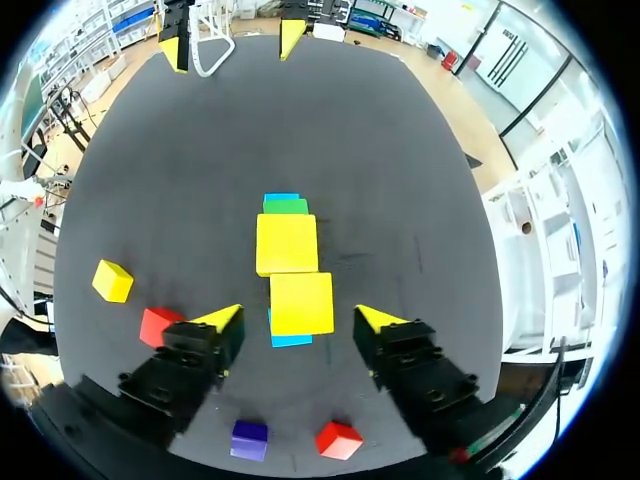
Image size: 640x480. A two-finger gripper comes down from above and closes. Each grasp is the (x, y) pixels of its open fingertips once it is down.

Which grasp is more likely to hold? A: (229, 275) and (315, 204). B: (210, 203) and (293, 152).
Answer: A

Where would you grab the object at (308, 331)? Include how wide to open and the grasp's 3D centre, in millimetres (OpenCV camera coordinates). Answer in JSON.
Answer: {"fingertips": [[244, 281], [339, 276]], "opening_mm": 59, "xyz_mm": [-9, 28, 127]}

